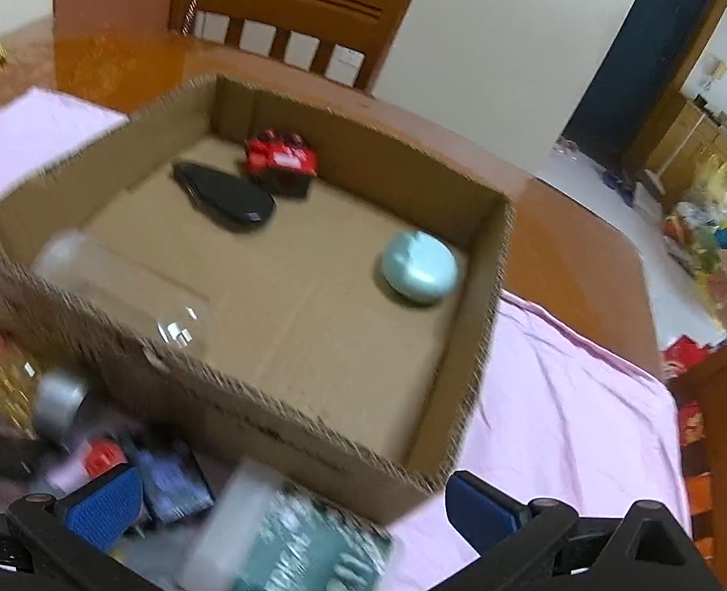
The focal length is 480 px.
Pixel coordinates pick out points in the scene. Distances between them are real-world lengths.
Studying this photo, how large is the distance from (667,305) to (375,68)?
2.164 m

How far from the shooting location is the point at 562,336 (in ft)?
1.220

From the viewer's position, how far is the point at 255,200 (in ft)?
1.023

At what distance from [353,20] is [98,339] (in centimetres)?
71.9

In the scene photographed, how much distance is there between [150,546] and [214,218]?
21.6cm

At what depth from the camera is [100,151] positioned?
0.810 ft

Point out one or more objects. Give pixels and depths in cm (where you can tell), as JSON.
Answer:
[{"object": "cardboard box", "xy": [312, 428], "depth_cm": 16.0}, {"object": "teal-labelled clear box", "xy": [306, 546]}]

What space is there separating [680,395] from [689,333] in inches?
83.06

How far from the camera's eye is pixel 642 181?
3.075 meters

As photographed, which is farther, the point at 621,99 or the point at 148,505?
the point at 621,99

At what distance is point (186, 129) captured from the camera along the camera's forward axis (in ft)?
1.089

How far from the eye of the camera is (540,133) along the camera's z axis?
1.877m

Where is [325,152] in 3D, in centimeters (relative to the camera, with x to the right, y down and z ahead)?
(-2.8, -11.3, 36.0)

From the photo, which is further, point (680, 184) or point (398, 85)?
point (680, 184)

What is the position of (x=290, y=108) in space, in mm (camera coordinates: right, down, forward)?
(-52, -147, 344)

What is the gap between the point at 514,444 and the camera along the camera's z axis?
0.283m

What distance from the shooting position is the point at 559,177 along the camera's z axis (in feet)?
8.502

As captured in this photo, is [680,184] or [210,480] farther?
[680,184]
